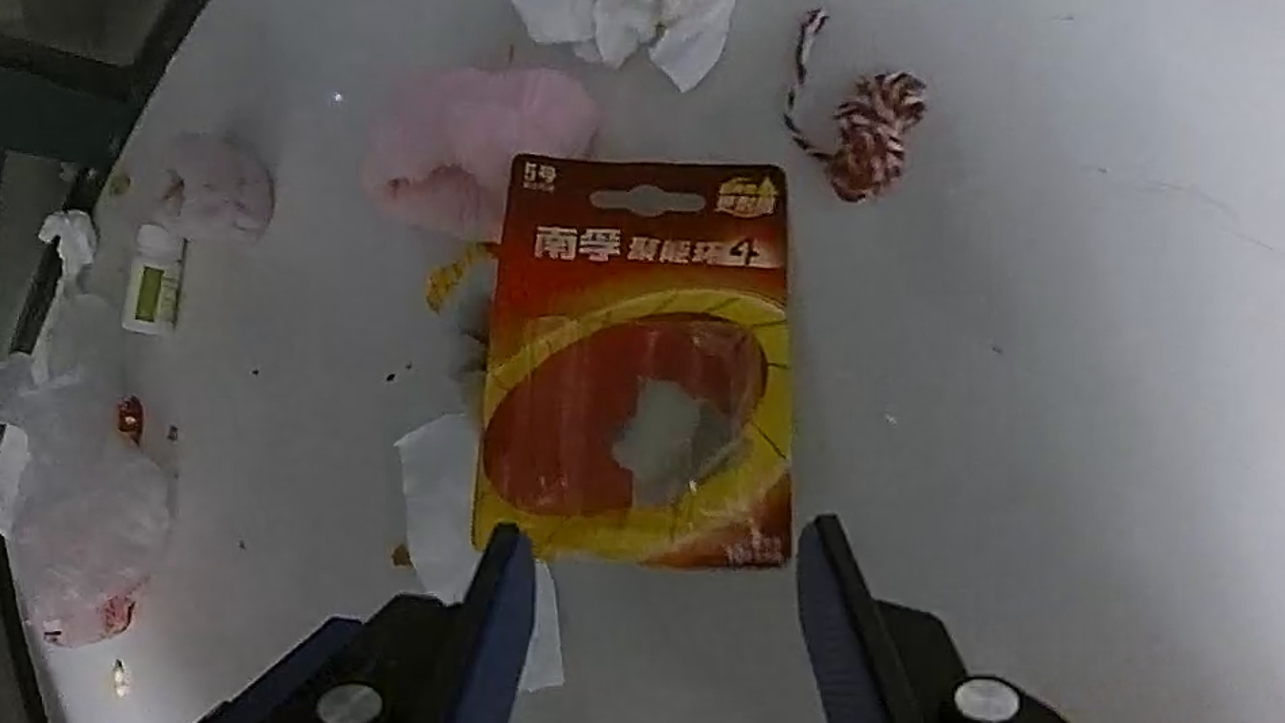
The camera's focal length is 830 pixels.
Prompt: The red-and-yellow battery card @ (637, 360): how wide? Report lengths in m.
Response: Close to 0.083 m.

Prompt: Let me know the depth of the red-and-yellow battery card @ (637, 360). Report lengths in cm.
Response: Estimated at 22.0 cm.

